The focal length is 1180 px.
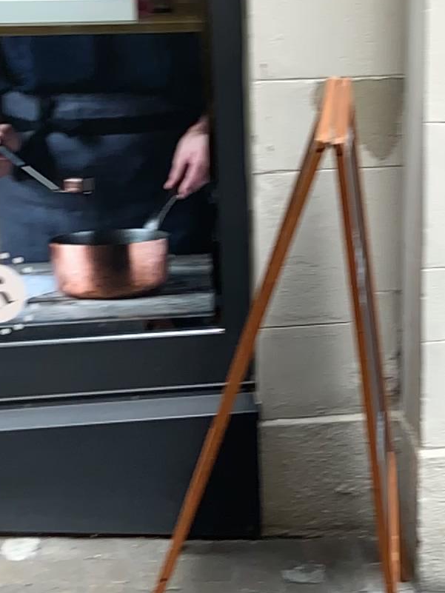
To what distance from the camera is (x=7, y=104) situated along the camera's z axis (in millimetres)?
2580

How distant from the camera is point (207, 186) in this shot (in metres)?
2.66

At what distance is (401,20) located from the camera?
2526 millimetres

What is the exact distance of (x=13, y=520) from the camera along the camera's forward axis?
2.78m

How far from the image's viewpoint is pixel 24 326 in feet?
9.01

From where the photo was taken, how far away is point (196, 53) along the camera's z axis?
2.58 m

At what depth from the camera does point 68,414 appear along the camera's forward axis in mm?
2783

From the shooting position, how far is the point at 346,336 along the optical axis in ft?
8.86

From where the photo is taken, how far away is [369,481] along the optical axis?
2.37m
